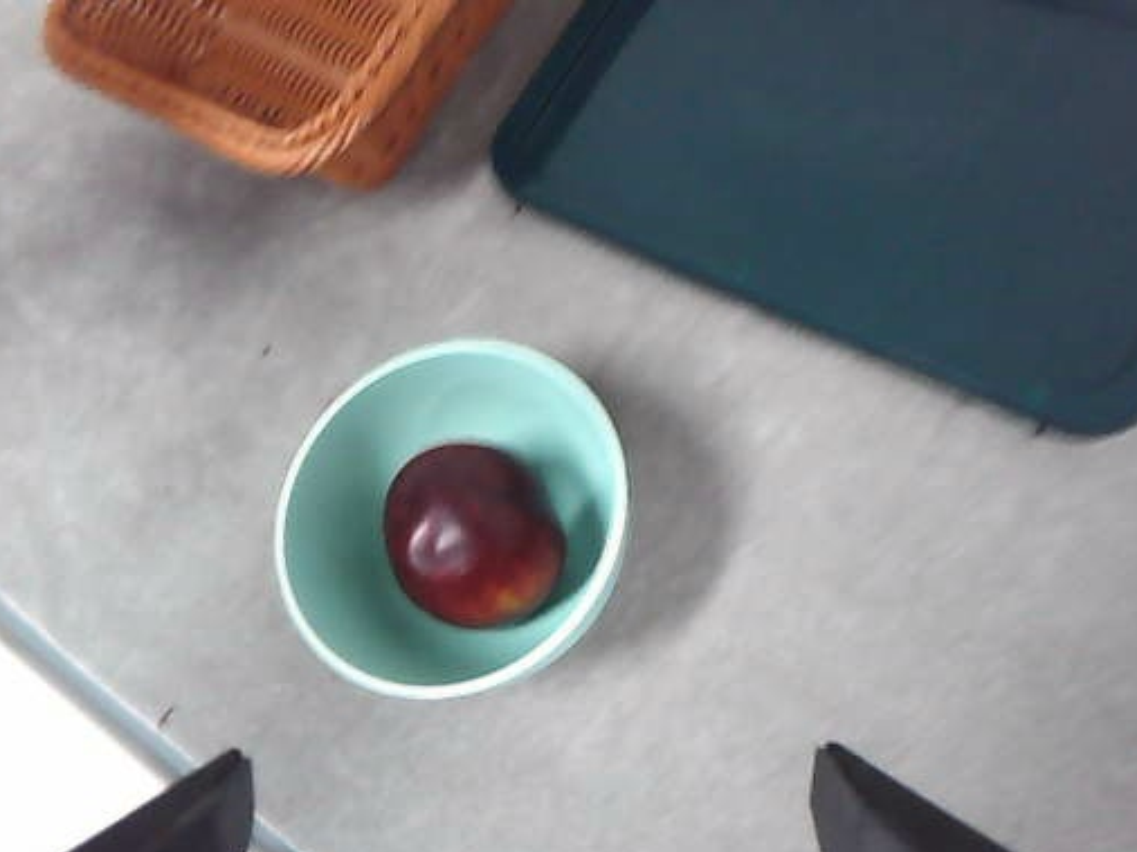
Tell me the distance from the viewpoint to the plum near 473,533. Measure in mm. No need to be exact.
Looks like 315 millimetres.
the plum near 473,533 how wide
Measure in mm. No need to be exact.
Maybe 51 millimetres.
